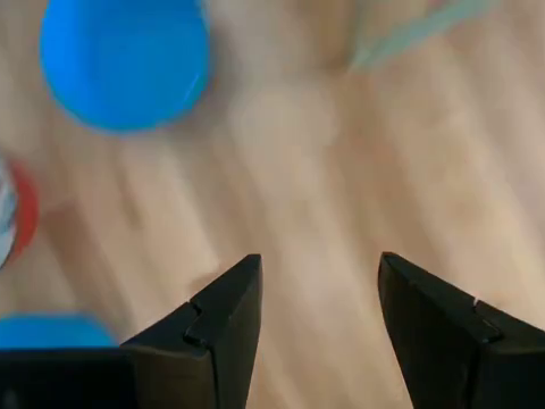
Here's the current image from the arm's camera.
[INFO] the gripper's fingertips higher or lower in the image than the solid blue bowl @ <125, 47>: Lower
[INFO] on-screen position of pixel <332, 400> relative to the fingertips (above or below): Below
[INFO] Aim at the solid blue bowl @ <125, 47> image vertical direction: Up
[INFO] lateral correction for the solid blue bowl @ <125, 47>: Left
